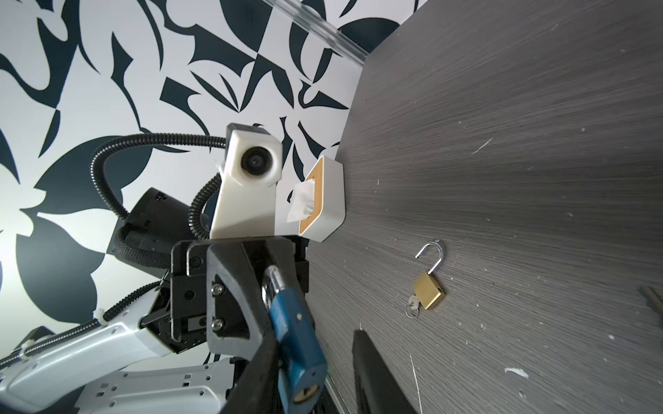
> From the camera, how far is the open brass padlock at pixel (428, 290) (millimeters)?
269mm
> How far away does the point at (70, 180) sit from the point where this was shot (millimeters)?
515mm
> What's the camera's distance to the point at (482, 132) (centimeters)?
27.8cm
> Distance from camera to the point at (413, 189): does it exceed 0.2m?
yes
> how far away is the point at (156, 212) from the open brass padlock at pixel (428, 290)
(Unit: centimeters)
29.6cm
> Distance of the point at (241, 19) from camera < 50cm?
no
